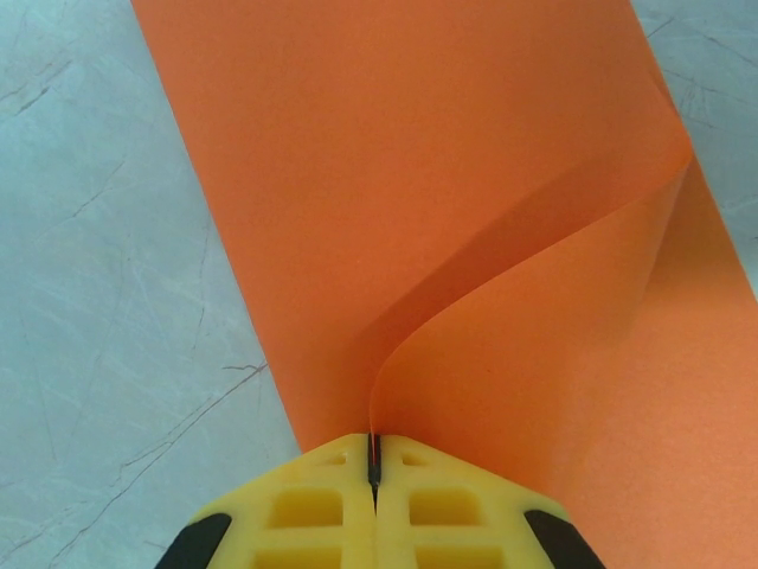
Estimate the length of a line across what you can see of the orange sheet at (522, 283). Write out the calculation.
Actual span ≈ 10.1 cm
Edge pixels: (239, 283), (746, 283)
Apparent span = 746 − 239 = 507 px
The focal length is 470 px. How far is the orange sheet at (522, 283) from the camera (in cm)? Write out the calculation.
Depth = focal length × actual span / apparent span = 470 × 10.1 / 507 = 9.4 cm
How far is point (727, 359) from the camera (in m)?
0.089
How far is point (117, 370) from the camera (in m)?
0.102
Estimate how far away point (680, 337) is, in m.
0.090
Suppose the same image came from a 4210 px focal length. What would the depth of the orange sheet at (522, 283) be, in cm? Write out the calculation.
Depth = focal length × actual span / apparent span = 4210 × 10.1 / 507 = 83.9 cm
